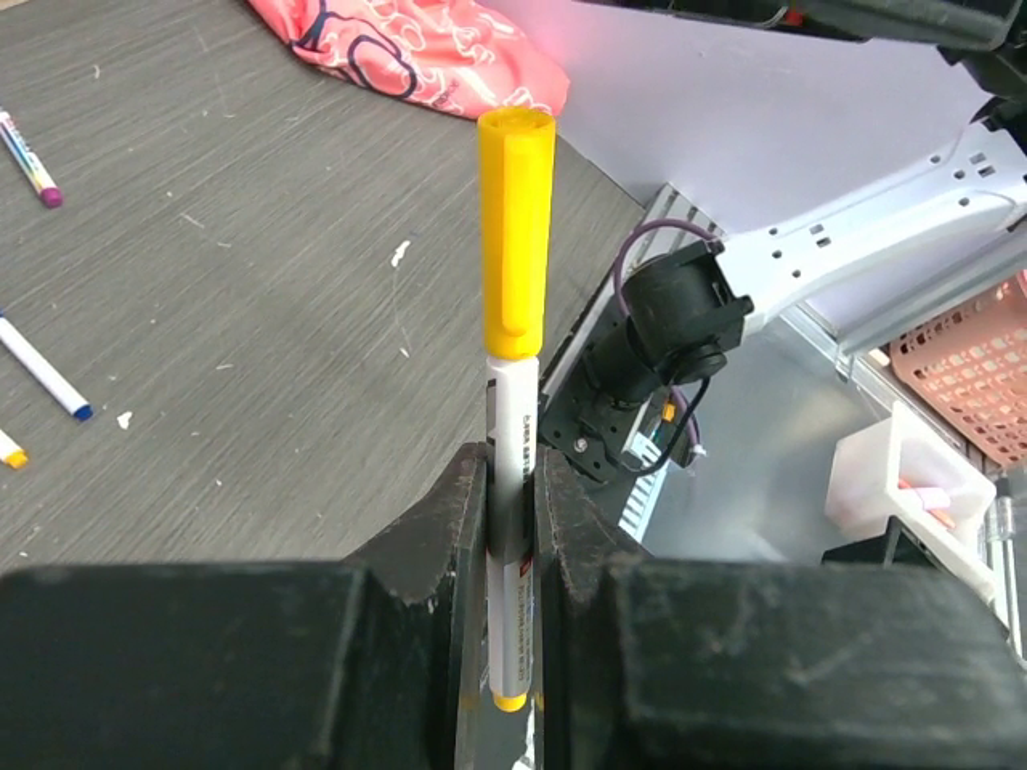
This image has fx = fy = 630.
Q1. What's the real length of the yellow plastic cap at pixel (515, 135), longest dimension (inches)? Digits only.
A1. 1.7

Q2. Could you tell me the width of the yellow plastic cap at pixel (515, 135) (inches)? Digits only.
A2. 0.4

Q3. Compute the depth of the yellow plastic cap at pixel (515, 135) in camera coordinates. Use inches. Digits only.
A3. 3.7

